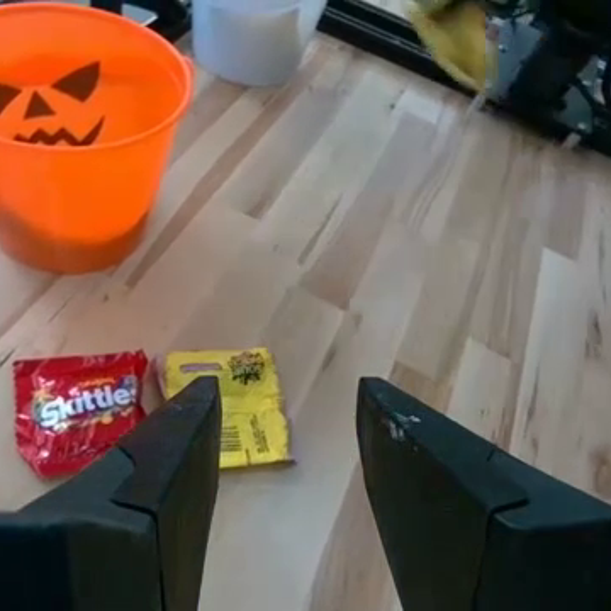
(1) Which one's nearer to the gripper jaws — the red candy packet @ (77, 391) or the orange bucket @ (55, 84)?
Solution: The red candy packet.
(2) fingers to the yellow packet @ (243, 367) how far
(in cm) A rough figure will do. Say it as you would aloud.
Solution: Twenty-three centimetres.
